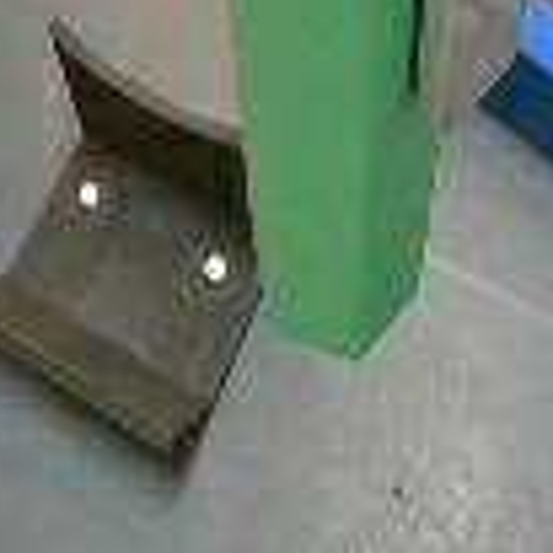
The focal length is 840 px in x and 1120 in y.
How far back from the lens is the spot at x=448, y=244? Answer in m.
0.430m
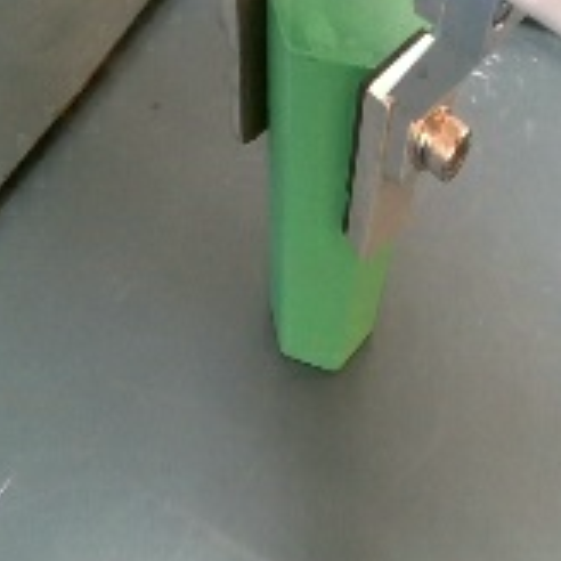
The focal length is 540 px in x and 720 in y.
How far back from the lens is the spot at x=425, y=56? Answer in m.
0.104m
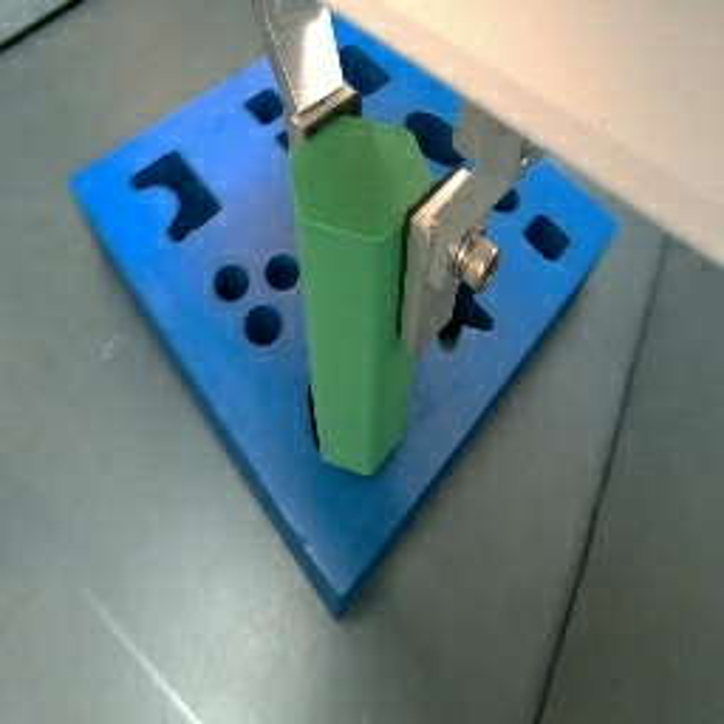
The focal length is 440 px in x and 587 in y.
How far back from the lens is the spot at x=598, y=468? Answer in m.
0.252m
